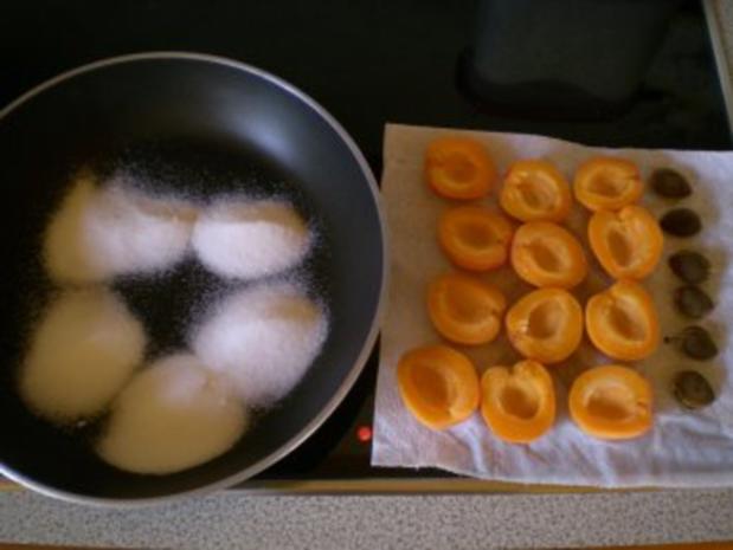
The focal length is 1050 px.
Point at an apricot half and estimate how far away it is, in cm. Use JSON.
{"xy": [438, 386], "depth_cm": 58.8}
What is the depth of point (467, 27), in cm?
72.4
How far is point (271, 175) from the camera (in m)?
0.639
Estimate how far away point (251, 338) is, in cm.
57.9
